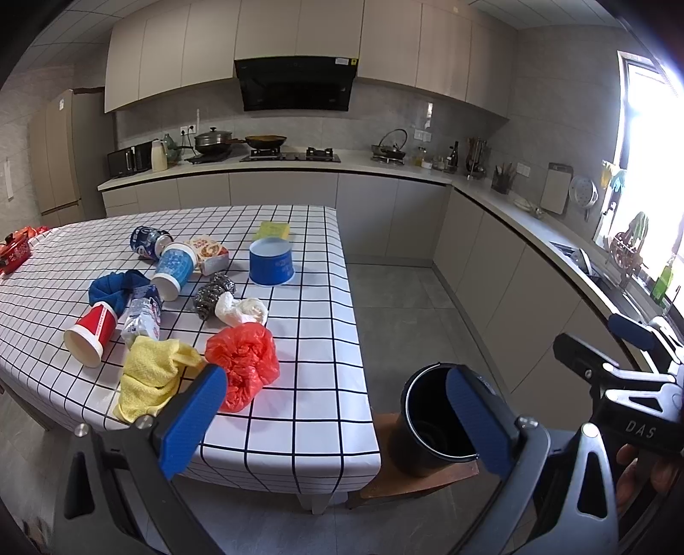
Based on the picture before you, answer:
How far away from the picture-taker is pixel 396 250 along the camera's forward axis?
6.686 feet

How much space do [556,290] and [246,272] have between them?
3.827ft

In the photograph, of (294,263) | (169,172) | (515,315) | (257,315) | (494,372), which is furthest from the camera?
(169,172)

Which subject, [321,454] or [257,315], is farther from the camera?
[257,315]

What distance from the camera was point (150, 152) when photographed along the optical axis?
151.2 centimetres

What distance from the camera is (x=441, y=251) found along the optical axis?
76.72 inches

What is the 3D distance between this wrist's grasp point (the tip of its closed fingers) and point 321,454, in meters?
0.14

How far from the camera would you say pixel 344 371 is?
293 millimetres

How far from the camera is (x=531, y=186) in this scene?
1403 millimetres

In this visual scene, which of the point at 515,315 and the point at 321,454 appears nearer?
the point at 321,454

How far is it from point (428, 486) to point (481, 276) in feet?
4.16

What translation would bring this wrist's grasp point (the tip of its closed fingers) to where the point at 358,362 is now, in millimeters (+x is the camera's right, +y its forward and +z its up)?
(30, 182, -53)

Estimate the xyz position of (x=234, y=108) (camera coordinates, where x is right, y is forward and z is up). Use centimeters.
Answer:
(-82.9, 167.7, 152.9)

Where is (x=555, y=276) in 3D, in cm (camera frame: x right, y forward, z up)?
(95.1, 82.2, 6.3)

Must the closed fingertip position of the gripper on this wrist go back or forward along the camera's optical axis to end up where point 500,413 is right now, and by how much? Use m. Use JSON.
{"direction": "back", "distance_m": 0.063}

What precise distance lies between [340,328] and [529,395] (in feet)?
3.92

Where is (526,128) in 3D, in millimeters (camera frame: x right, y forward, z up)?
(1467, 1293, 1244)

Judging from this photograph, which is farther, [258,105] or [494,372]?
[258,105]

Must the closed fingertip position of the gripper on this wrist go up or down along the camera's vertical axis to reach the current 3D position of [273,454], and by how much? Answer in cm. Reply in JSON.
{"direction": "down", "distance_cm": 11.6}

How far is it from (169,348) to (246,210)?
1.735 feet

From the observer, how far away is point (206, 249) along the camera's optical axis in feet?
1.43

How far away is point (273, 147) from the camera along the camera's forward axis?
1729mm

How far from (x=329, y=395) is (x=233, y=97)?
2345 millimetres

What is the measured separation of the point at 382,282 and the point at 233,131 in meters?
1.79

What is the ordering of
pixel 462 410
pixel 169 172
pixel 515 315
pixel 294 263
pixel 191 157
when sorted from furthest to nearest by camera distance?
pixel 191 157
pixel 169 172
pixel 515 315
pixel 294 263
pixel 462 410

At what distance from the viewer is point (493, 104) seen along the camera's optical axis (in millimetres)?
1402

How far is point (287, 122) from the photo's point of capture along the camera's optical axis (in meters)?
1.82
